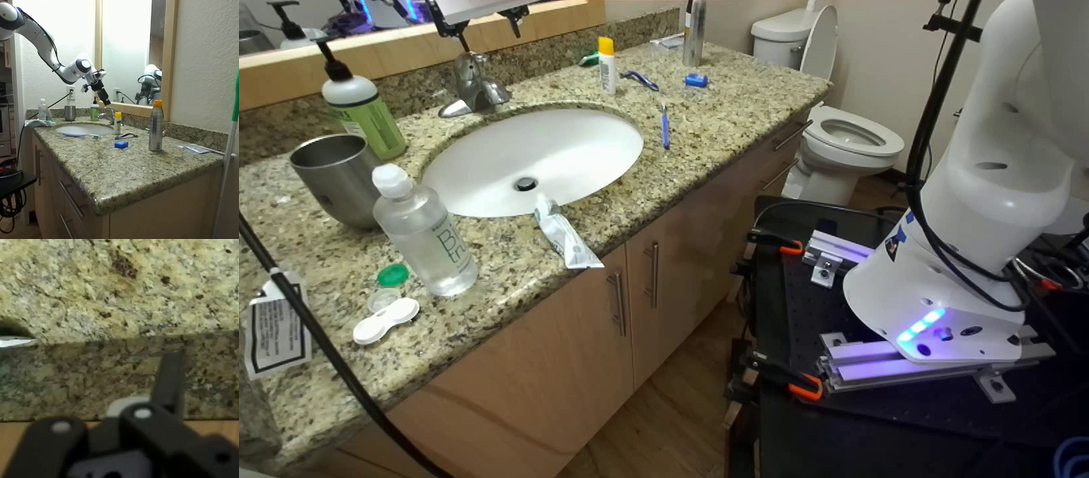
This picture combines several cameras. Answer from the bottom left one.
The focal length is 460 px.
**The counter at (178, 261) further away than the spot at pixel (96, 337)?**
no

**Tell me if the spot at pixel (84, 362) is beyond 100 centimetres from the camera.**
no

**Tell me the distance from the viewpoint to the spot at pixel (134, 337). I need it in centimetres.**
40 centimetres

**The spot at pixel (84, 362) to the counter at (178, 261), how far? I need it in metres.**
0.13 metres

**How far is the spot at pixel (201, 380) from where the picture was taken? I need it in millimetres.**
334 millimetres

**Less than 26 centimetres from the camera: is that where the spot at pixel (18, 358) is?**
no

